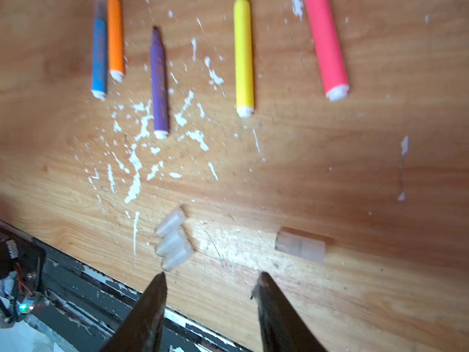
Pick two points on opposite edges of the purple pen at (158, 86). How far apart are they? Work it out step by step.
Real span: about 12.4 cm
Edge pixels: (156, 26), (161, 139)
Apparent span = sqrt((161 - 156)^2 + (139 - 26)^2) = 113 px
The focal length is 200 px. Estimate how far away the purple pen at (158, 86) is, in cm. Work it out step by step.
Depth = focal length * real span / apparent span = 200 * 12.4 / 113 = 21.9 cm
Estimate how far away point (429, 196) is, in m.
0.131
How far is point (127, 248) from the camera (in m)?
0.248
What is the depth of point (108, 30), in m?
0.276
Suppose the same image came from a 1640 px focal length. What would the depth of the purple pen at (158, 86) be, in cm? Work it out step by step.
Depth = focal length * real span / apparent span = 1640 * 12.4 / 113 = 180.0 cm
